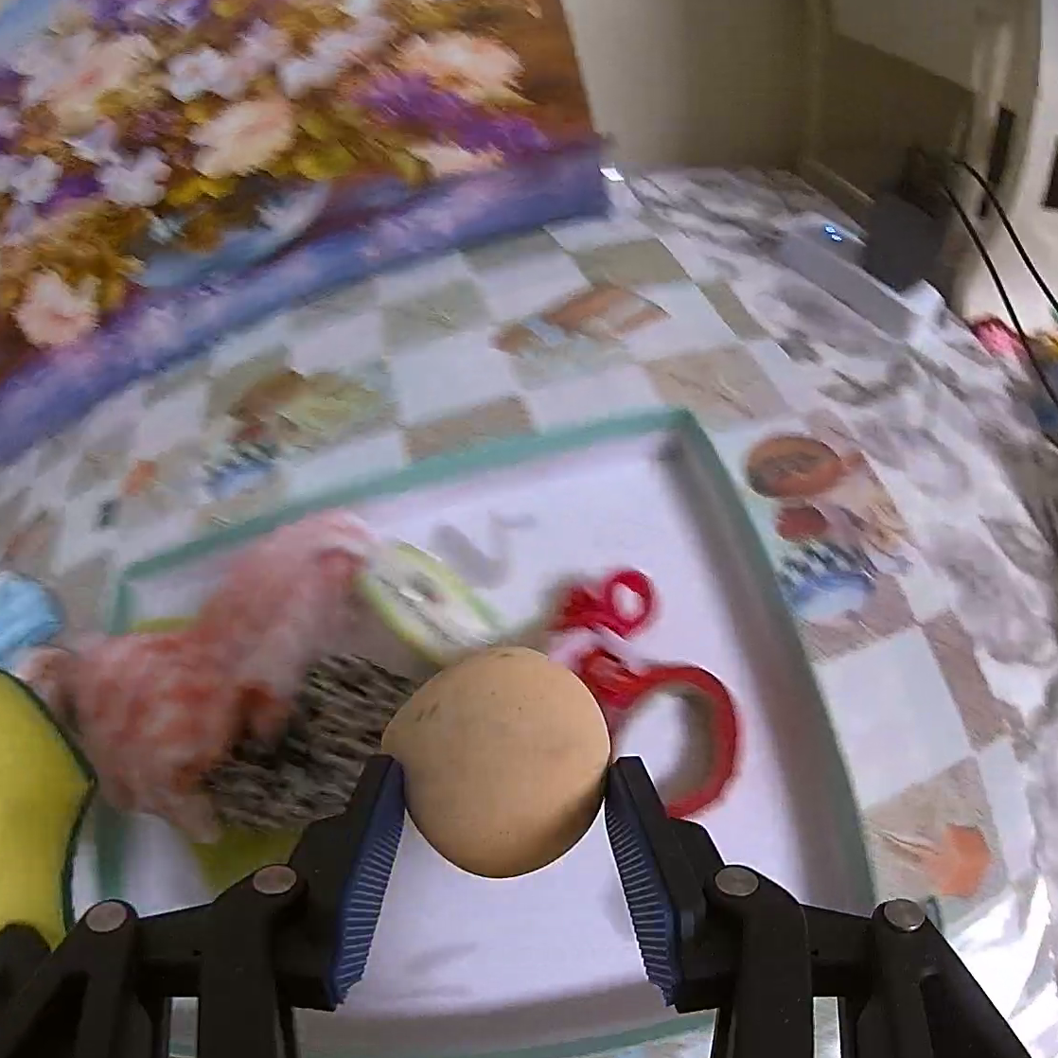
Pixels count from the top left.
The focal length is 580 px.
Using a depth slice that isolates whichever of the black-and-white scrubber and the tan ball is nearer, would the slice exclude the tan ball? No.
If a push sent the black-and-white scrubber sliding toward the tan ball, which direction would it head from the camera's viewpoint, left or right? Right.
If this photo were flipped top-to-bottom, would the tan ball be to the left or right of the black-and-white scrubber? Right.
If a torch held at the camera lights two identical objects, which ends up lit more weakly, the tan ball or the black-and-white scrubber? The black-and-white scrubber.
